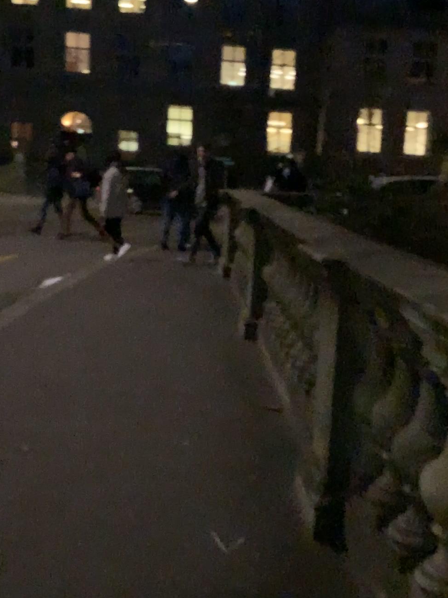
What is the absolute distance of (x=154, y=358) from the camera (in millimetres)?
4972

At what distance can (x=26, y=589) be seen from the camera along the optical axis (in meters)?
2.34

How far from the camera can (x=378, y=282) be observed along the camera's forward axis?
2.22 m

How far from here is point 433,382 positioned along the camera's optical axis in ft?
6.93

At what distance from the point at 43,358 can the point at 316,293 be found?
2.02 m

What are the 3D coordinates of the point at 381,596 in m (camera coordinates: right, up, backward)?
(0.48, -0.90, -2.23)

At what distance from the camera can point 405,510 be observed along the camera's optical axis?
2358 mm

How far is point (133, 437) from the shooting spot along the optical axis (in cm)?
364

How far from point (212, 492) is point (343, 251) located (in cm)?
115

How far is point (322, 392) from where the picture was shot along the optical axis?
3223 mm

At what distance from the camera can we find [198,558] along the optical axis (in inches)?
100

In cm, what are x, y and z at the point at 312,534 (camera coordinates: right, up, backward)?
(33, -86, -272)

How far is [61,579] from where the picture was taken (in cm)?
240

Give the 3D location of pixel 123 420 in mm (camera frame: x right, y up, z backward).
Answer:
(-522, -630, -3865)
